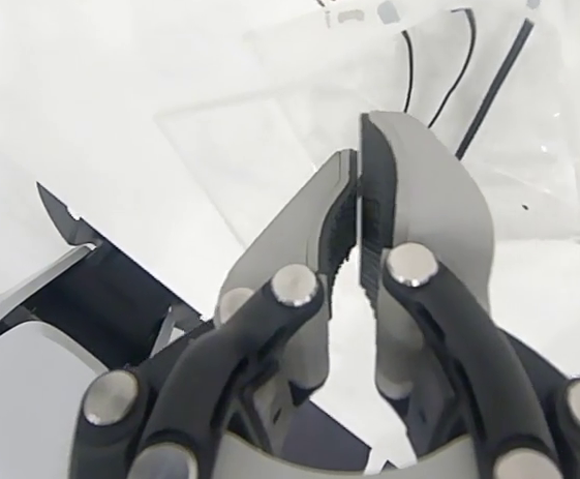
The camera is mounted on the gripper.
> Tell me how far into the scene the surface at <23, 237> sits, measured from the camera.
215.0 cm
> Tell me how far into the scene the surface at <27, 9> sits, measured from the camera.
17.8 cm
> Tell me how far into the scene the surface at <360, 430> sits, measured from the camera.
31.4 cm
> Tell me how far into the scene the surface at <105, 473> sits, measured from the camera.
7.3 cm
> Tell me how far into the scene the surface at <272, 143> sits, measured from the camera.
16.9 cm
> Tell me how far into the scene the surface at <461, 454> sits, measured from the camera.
6.7 cm
